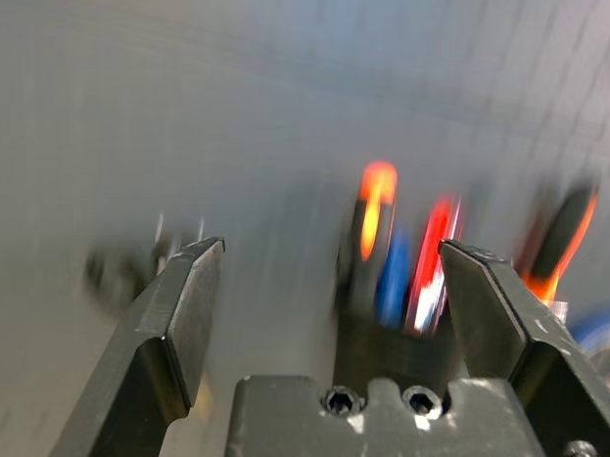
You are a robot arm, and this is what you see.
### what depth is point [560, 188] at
28.8 centimeters

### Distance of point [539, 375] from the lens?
8.0 centimeters

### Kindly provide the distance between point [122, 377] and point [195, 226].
18.8 centimeters

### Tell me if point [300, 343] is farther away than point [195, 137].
yes

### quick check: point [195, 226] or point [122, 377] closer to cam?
point [122, 377]

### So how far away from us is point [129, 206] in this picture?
23.8 centimeters

